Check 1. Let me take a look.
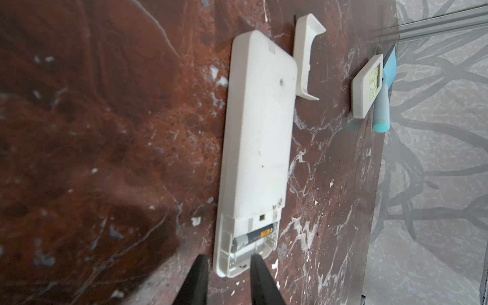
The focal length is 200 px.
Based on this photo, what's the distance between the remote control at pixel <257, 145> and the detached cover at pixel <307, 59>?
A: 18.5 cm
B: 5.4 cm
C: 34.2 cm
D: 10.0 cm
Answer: D
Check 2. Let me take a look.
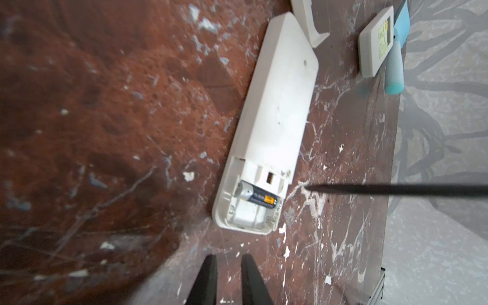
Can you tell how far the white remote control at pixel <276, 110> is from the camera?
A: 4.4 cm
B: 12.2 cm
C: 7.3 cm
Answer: B
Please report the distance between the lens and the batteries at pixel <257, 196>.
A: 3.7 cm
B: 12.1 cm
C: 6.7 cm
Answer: B
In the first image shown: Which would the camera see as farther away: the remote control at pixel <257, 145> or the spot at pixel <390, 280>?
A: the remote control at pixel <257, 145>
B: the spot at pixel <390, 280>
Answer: B
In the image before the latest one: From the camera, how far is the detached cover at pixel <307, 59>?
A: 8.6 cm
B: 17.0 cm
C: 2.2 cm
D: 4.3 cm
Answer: B
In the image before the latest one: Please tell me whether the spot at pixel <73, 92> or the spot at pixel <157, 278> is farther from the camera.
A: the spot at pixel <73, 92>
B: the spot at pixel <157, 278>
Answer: B
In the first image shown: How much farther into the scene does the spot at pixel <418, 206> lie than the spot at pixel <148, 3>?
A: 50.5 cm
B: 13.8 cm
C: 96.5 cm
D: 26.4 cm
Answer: A
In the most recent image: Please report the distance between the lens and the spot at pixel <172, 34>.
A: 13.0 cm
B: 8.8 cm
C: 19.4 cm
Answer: B
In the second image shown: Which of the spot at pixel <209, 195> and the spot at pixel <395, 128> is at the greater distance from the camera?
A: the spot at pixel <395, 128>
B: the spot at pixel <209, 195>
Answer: A
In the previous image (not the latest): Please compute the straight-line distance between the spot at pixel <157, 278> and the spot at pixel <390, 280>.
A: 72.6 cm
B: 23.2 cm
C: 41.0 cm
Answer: A
